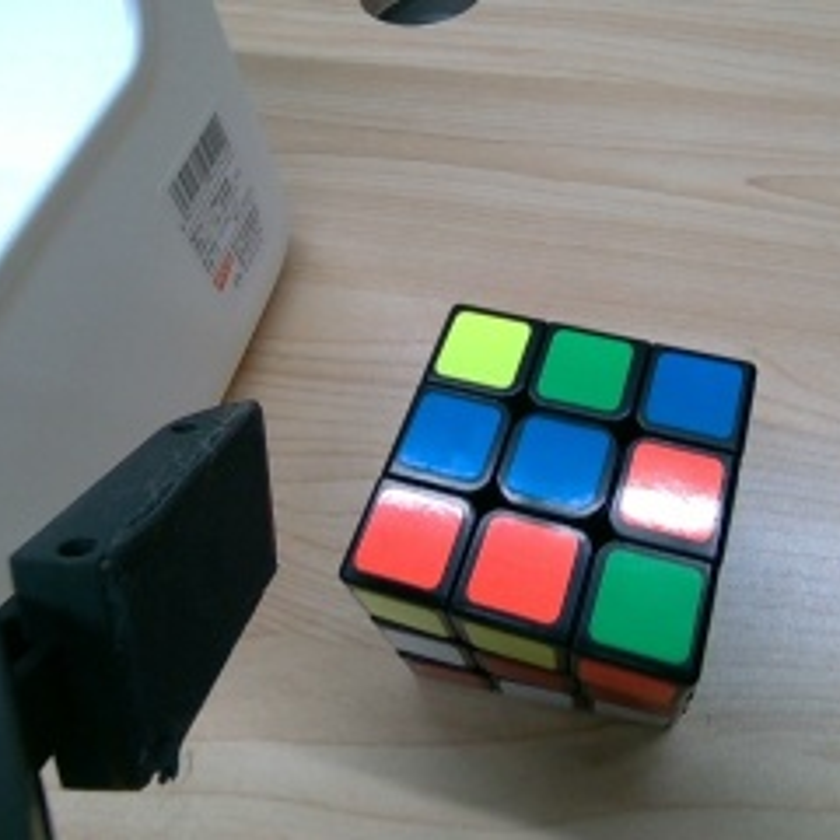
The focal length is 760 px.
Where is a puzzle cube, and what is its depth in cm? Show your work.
Location: (533, 568)
Endpoints: (384, 478), (724, 548)
Size in pixels = √((724 − 384)² + (548 − 478)²) = 347 px
True size ≈ 5.5 cm
Depth = focal length × true size / size in pixels = 760 × 5.5 / 347 = 12.0 cm
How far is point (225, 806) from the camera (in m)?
0.155
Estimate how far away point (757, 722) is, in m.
0.155
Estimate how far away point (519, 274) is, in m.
0.218
